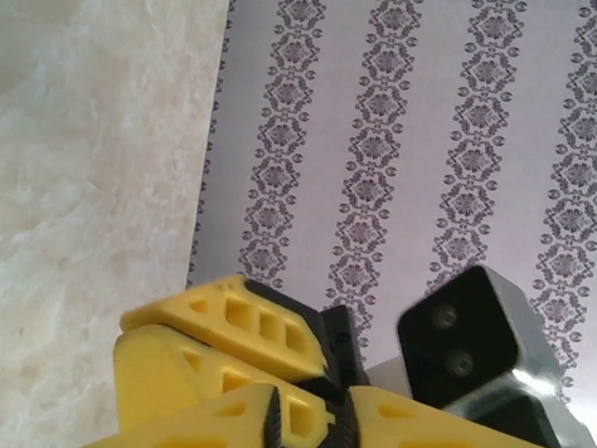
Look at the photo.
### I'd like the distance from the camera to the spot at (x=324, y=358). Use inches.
approximately 6.8 inches

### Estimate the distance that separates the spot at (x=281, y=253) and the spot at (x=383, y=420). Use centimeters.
approximately 63.4 centimeters

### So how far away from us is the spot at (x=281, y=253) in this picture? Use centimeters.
approximately 70.7 centimeters

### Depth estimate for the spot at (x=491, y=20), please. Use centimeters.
approximately 65.3 centimeters

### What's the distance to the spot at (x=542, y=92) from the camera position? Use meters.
approximately 0.640 meters

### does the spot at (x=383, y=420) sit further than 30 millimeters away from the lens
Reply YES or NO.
YES

